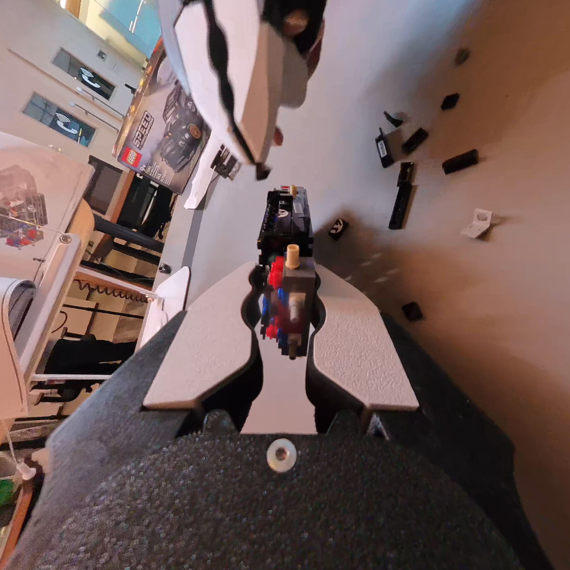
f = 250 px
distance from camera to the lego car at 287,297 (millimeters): 99
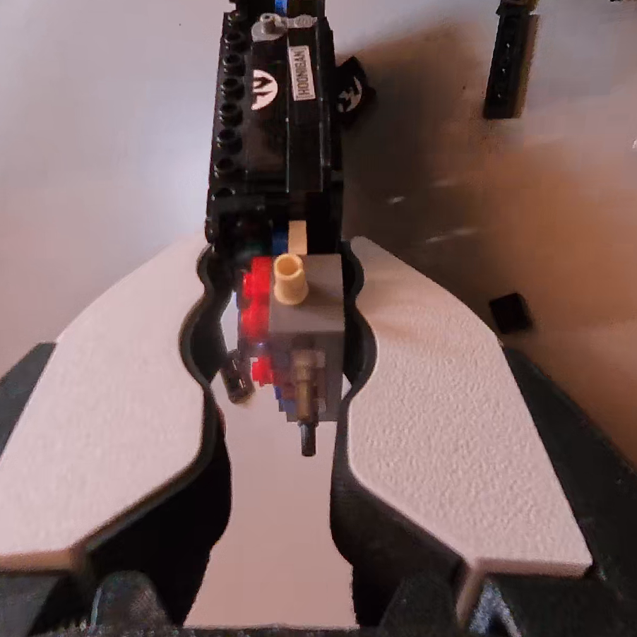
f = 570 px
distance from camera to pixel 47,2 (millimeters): 319
